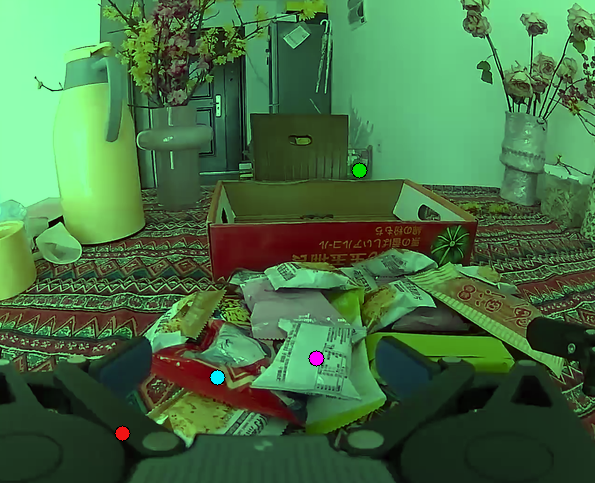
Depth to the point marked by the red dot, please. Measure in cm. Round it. 6 centimeters.
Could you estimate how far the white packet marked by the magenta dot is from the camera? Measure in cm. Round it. 20 centimeters.
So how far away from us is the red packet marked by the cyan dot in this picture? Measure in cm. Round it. 19 centimeters.
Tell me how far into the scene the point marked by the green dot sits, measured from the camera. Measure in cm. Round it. 221 centimeters.
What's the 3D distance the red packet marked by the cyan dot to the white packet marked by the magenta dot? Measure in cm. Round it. 6 centimeters.
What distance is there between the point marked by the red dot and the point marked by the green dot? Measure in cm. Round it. 226 centimeters.
